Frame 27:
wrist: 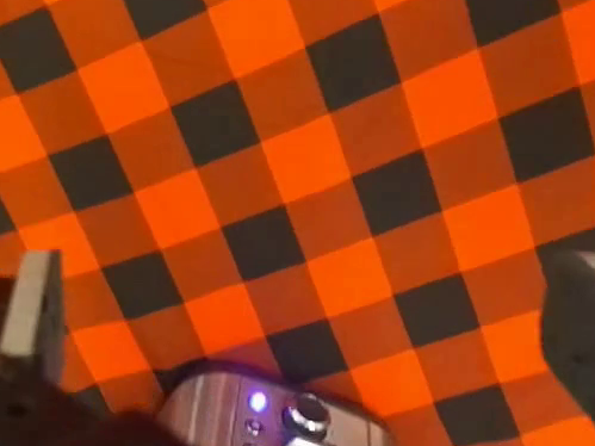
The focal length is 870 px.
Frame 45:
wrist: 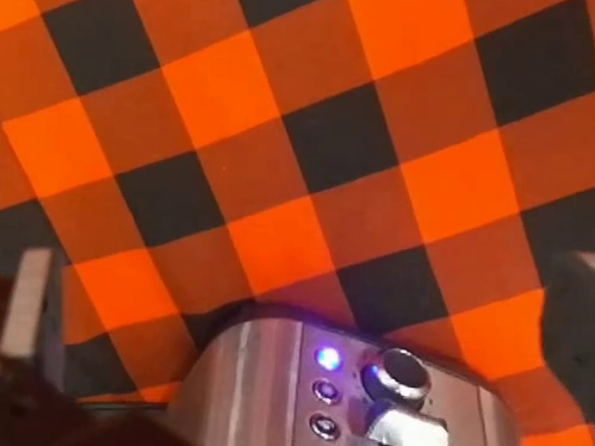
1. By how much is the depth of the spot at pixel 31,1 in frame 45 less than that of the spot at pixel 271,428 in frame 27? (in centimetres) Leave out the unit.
15.4
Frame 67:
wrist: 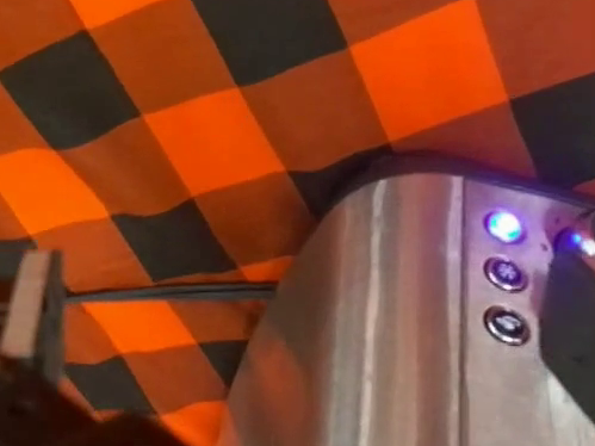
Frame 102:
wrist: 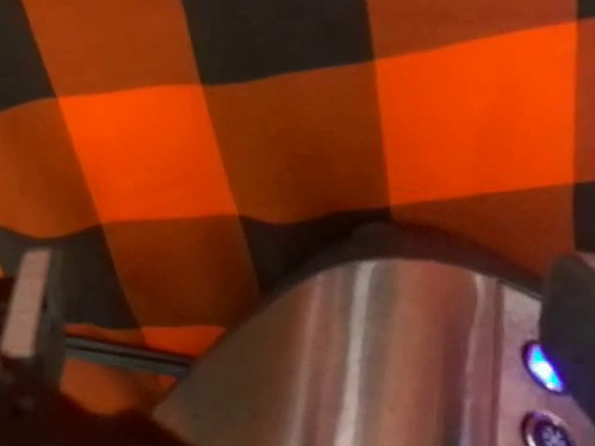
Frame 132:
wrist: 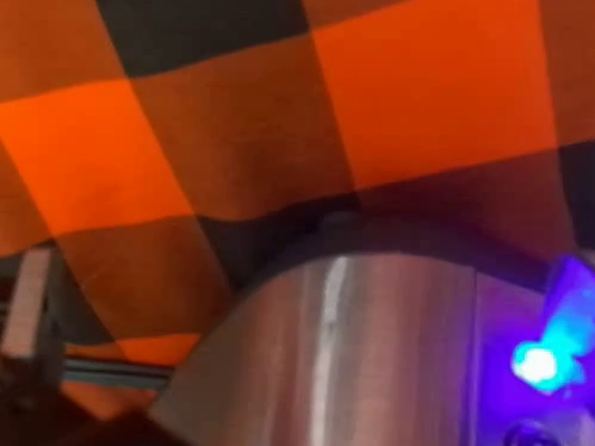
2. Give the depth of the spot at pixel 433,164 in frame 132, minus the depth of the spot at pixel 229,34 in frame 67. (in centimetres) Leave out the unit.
-10.1
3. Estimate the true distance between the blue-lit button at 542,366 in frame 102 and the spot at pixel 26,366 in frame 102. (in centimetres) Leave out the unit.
10.6
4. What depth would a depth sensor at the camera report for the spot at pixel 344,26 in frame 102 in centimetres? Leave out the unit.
19.0
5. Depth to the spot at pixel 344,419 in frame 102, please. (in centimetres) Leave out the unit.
16.7
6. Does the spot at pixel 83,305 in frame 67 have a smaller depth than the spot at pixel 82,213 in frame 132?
no
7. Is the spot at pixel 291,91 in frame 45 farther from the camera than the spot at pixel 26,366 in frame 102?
yes
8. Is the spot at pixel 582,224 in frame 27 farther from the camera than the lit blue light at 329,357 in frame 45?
yes
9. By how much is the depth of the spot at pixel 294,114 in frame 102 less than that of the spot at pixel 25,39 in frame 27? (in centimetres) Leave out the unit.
25.7
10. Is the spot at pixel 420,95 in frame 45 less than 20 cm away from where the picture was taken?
no
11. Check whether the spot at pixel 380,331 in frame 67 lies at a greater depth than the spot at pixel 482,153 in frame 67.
no
